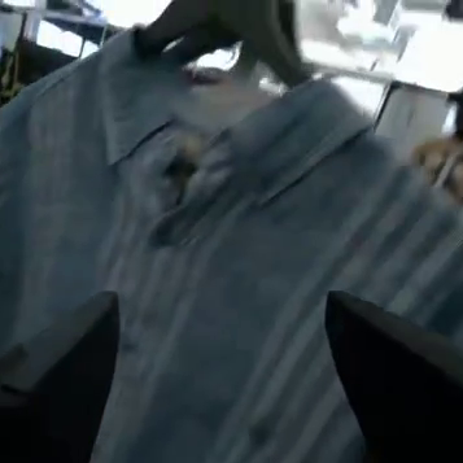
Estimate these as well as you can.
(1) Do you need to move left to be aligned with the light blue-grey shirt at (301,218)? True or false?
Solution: False.
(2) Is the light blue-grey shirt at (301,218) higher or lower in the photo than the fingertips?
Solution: Higher.
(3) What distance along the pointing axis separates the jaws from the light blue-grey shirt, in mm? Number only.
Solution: 155
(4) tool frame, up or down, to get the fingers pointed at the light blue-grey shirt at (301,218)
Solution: down
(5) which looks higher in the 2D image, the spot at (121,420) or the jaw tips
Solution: The jaw tips.
